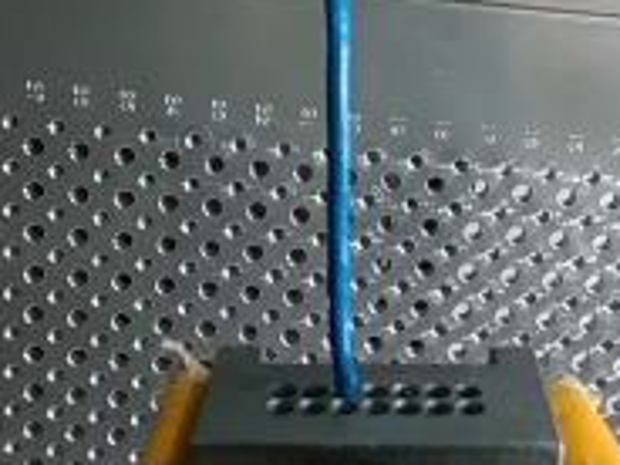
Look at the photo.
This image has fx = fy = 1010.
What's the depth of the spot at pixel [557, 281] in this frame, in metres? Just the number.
0.469
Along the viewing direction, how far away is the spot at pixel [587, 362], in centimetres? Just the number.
47.8
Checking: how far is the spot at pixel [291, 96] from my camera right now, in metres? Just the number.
0.447
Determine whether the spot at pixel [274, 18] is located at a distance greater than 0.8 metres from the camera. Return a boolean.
false
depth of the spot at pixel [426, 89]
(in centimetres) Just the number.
44.4
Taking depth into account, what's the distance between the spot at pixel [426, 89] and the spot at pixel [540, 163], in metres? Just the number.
0.062
